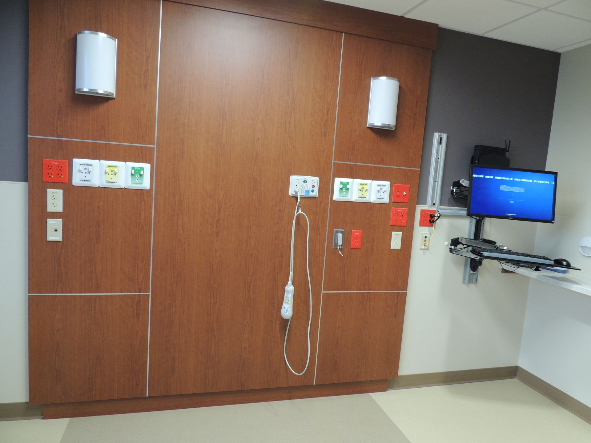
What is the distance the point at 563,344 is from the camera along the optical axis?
2.90 meters

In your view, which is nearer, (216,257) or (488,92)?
(216,257)

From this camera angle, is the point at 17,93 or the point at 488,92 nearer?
the point at 17,93

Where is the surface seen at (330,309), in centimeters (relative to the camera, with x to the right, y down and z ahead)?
(24, 59, 264)

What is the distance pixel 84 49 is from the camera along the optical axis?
77.7 inches

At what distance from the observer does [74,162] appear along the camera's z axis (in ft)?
6.92

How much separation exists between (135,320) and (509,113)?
298 cm

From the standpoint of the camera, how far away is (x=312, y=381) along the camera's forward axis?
8.76ft

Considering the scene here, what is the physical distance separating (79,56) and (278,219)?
137cm

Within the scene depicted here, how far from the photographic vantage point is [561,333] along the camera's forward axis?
2.92 meters

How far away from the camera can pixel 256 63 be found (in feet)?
7.64

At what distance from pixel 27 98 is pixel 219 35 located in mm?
1087

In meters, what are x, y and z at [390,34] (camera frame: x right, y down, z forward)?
(0.61, -1.21, 2.53)

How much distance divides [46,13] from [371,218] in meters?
2.16

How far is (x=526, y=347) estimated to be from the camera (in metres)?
3.20

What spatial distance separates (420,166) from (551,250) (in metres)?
1.32

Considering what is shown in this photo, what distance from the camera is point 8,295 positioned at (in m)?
2.16

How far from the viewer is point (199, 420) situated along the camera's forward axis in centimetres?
236

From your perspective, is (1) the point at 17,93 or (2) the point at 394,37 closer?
(1) the point at 17,93

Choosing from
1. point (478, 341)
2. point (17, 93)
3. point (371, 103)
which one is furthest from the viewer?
point (478, 341)

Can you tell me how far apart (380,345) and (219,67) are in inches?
83.7

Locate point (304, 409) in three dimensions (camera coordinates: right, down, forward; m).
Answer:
(0.06, 1.23, 2.56)

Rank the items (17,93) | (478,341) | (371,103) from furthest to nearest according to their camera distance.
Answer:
1. (478,341)
2. (371,103)
3. (17,93)
